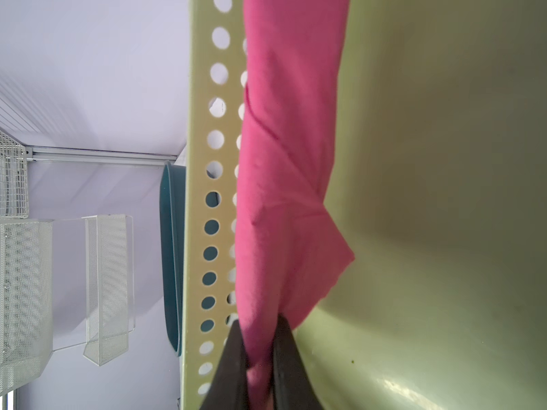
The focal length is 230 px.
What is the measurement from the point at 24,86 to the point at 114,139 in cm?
24.4

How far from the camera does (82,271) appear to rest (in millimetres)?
602

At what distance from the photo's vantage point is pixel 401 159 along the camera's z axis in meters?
0.104

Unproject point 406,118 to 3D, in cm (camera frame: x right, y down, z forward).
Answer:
(5.6, -3.5, 10.1)

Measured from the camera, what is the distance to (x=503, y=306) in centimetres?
8.1

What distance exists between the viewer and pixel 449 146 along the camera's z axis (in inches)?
3.52

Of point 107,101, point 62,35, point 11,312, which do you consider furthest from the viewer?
point 11,312

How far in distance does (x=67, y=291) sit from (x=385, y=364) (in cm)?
78.2

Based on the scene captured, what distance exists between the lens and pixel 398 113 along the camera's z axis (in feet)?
0.342

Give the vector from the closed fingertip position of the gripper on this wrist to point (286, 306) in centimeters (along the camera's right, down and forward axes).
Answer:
(1.2, -1.4, -1.2)

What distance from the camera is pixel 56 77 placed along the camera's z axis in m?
0.306

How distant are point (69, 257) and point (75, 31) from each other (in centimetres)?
58.2

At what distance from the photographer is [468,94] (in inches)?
3.31

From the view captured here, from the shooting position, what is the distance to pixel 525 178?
0.075 m

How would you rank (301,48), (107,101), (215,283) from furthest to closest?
1. (107,101)
2. (215,283)
3. (301,48)

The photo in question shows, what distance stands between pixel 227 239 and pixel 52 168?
0.748m

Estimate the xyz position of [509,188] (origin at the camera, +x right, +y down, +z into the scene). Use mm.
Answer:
(74, -5, 78)

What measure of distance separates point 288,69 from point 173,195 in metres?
0.257

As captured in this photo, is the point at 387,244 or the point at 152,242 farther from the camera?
the point at 152,242

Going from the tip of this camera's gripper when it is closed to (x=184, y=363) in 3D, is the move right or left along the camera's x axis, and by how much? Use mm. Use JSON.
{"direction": "left", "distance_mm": 46}

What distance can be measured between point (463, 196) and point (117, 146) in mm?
748

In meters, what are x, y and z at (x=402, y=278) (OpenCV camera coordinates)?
(0.056, 0.030, 0.107)

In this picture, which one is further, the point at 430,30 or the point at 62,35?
the point at 62,35

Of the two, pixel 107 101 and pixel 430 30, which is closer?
pixel 430 30

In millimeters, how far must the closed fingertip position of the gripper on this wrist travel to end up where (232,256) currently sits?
47

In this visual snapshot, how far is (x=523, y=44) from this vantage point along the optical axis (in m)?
0.073

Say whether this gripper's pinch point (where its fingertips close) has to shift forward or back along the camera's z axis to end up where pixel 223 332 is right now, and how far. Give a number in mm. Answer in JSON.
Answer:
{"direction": "forward", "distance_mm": 48}
